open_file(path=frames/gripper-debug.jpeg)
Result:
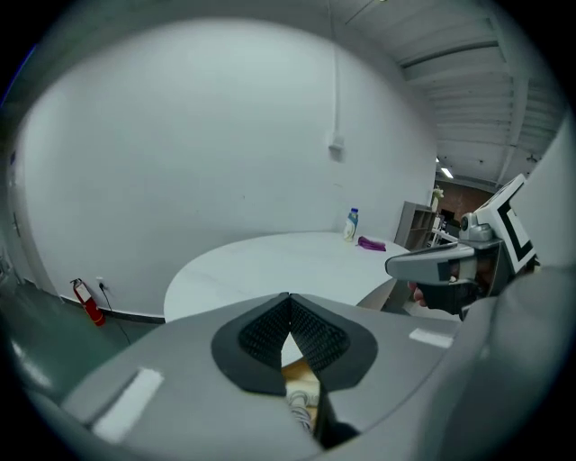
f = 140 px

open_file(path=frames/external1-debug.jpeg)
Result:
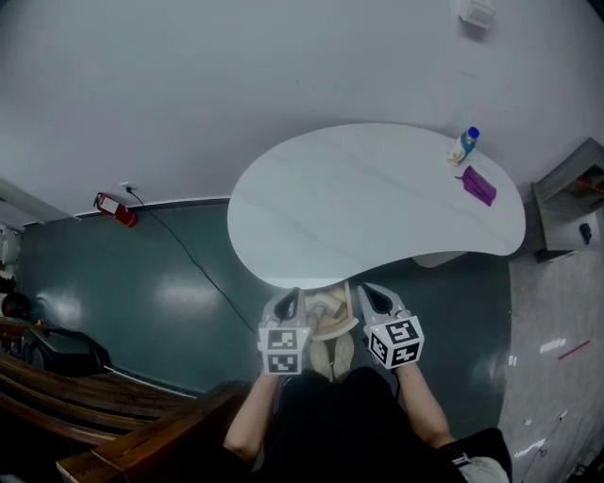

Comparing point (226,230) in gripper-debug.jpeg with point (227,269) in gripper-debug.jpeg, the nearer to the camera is point (227,269) in gripper-debug.jpeg.
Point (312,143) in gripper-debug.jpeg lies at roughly 28.0 inches from the camera.
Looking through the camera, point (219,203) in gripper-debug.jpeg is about 25.9 inches away.
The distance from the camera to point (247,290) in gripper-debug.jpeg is 14.8 inches.
